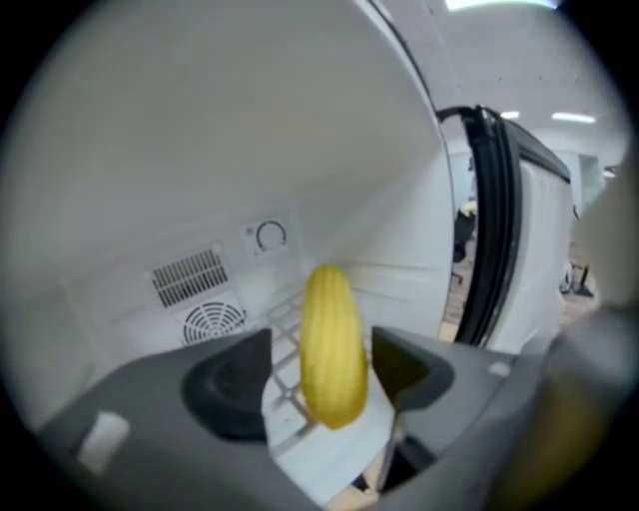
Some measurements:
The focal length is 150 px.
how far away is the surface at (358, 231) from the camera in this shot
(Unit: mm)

165

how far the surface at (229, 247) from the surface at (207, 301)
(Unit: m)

0.073

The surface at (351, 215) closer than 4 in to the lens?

No

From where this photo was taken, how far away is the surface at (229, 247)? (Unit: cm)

17.0

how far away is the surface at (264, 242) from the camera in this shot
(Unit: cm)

20.1

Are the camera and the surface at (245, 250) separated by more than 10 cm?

Yes

